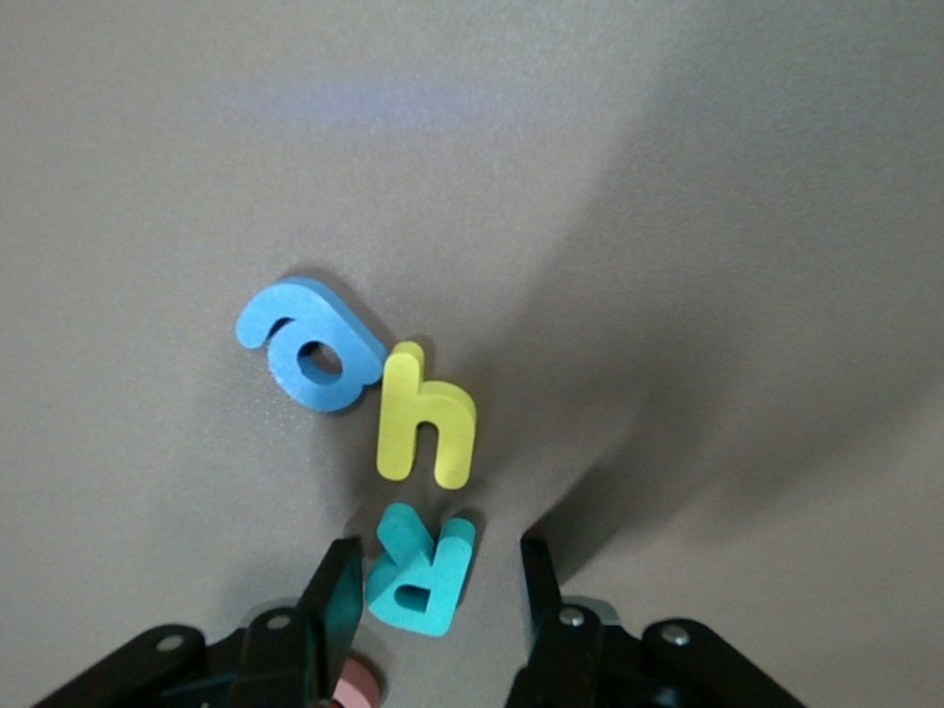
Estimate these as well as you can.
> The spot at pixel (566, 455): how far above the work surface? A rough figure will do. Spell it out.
Zero centimetres
